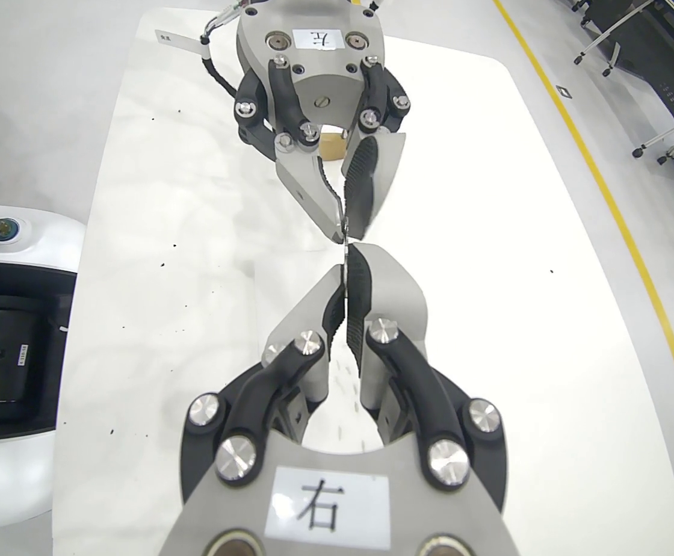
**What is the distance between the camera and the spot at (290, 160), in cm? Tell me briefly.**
The depth of the spot at (290, 160) is 12.9 cm.

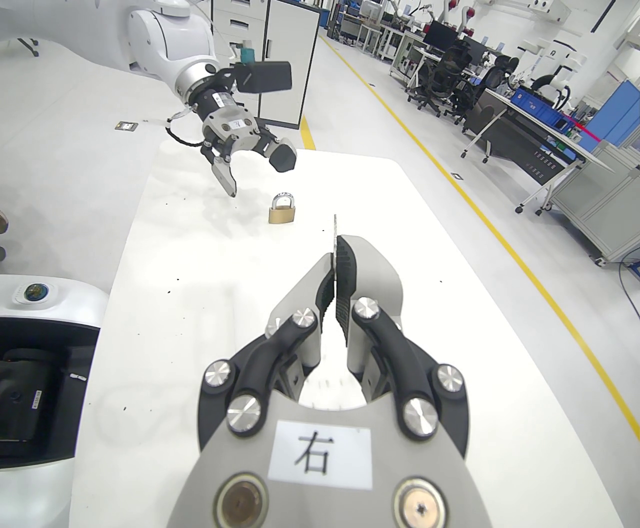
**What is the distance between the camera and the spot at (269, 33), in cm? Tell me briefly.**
The depth of the spot at (269, 33) is 178.9 cm.

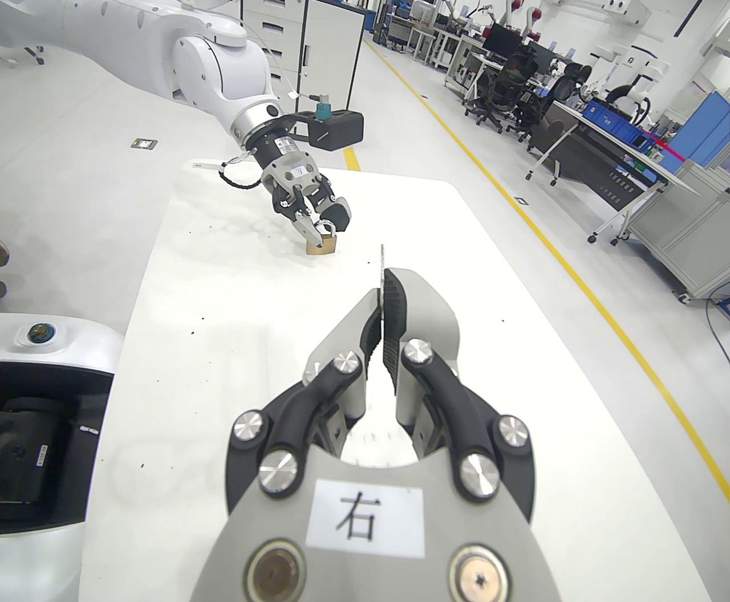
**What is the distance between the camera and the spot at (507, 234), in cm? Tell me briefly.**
The depth of the spot at (507, 234) is 215.5 cm.

